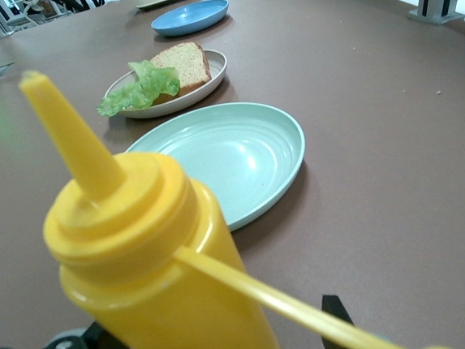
Operator: To get the mint green plate located at (243, 148) over to the yellow squeeze bottle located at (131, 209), would it have to move closer to the camera or farther from the camera?
1) closer 2) farther
Robot: 1) closer
Operator: The mint green plate located at (243, 148) doesn't move. Which direction in the frame, up or down, does the yellow squeeze bottle have to travel to reach it?
1) down 2) up
Robot: 2) up
Operator: Holding the camera still, in which sideways direction must the yellow squeeze bottle be moved to be centred in the image?
1) left 2) right
Robot: 2) right
Operator: The lettuce leaf stays where it is. Does the mint green plate located at (243, 148) need to be moved left or right to reach it?
1) left 2) right
Robot: 1) left
Operator: With the lettuce leaf as the fixed target, is the yellow squeeze bottle moved down or up in the image?
1) up 2) down
Robot: 1) up
Operator: Would carrying the yellow squeeze bottle to the lettuce leaf move it farther from the camera or closer to the camera?
1) farther 2) closer
Robot: 1) farther
